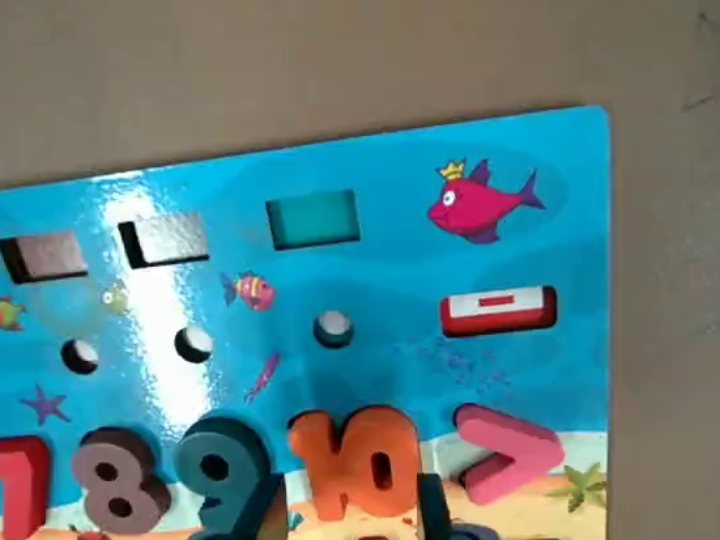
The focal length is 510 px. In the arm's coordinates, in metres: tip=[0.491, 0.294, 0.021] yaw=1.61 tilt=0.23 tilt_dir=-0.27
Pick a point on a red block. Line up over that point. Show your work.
Red block: pixel (18, 460)
Spot straight below the gripper: (357, 474)
Gap right in the picture ≈ -0.117 m
Gap up in the picture ≈ -0.001 m
Picture right, in the arm's axes = (cos(yaw), sin(yaw)) = (cos(1.61), sin(1.61)) = (-0.039, 0.999)
Picture up, in the arm's axes = (-sin(yaw), cos(yaw)) = (-0.999, -0.039)
Move = gap right × picture right + gap up × picture up = -0.117 × (-0.039, 0.999) + (-0.001) × (-0.999, -0.039) = (0.006, -0.117) m
Goal = tip + move = (0.491, 0.294) + (0.006, -0.117) = (0.497, 0.177) m
Length of the move = √(0.006² + (-0.117)²) = 0.117 m
Lined up before moving (within 0.02 m)? 0.117 ≥ 0.02, so no
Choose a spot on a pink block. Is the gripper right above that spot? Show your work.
Pink block: pixel (529, 450)
Spot straight below the gripper: (357, 474)
Gap right in the picture ≈ 0.054 m
Gap up in the picture ≈ 0.010 m
Picture right, in the arm's axes = (cos(yaw), sin(yaw)) = (cos(1.61), sin(1.61)) = (-0.039, 0.999)
Picture up, in the arm's axes = (-sin(yaw), cos(yaw)) = (-0.999, -0.039)
Move = gap right × picture right + gap up × picture up = 0.054 × (-0.039, 0.999) + 0.010 × (-0.999, -0.039) = (-0.012, 0.054) m
Goal = tip + move = (0.491, 0.294) + (-0.012, 0.054) = (0.479, 0.348) m
Length of the move = √((-0.012)² + 0.054²) = 0.055 m
Lined up (within 0.02 m)? 0.055 ≥ 0.02, so no
